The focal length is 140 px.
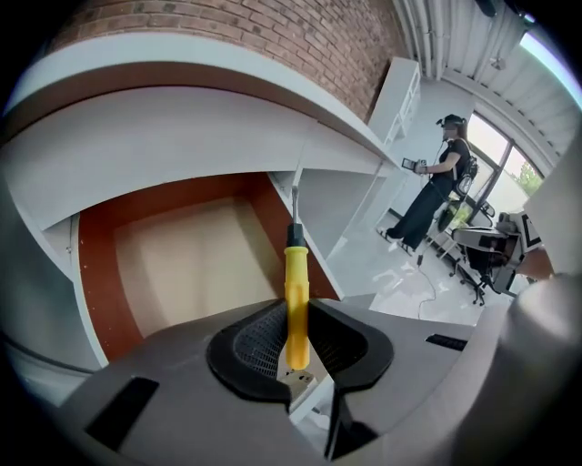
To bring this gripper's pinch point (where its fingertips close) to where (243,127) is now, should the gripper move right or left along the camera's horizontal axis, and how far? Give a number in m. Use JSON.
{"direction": "left", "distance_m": 0.052}

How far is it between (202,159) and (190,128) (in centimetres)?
2.7

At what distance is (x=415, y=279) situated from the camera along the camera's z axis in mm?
1205

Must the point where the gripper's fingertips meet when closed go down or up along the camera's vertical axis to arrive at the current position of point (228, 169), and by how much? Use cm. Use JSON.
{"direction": "up", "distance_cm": 11.2}

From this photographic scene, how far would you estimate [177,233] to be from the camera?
0.190 metres

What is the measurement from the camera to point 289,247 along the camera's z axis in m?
0.107

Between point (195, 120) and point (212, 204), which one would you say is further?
point (212, 204)

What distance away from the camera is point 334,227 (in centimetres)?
77.6

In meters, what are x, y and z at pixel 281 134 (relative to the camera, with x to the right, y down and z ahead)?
(-0.014, -0.106, 0.132)

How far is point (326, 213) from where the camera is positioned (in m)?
0.781

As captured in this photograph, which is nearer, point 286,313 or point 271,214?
point 286,313

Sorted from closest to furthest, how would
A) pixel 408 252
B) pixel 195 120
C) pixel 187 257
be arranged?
pixel 195 120
pixel 187 257
pixel 408 252

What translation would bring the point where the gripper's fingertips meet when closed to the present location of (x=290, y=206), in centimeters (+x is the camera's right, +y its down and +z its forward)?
(-1.4, -9.3, 10.6)

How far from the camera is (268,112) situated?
0.104m

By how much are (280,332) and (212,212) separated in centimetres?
23.3

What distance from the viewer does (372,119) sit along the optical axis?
1.060 meters

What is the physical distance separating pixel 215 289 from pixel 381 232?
5.890 feet

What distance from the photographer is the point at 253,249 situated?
0.830 feet

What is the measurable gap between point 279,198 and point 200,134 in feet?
0.481

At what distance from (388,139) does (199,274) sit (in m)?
1.811

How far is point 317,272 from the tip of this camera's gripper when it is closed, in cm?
9.9

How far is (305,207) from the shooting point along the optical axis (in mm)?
875

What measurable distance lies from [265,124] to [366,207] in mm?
929

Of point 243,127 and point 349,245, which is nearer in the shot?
point 243,127

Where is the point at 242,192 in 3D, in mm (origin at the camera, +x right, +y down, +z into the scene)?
(-111, -83, 278)

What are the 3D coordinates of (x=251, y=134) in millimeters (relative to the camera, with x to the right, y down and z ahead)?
(-40, -90, 109)

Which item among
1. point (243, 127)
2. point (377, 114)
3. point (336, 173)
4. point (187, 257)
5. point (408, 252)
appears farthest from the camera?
point (408, 252)
